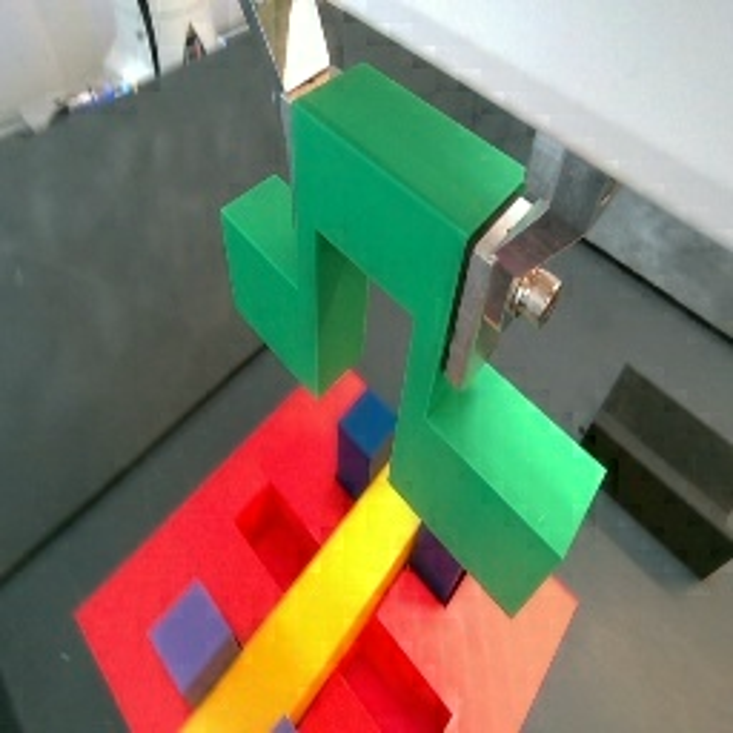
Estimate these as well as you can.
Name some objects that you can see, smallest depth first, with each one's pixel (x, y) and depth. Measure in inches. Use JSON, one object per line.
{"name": "purple block", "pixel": [193, 639], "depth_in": 8.8}
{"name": "yellow bar", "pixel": [287, 659], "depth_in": 9.7}
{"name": "blue block", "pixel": [433, 565], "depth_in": 11.0}
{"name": "blue block", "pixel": [367, 430], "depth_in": 11.3}
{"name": "red square board", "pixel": [253, 525], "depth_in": 13.3}
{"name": "black rectangular block", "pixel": [665, 465], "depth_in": 15.9}

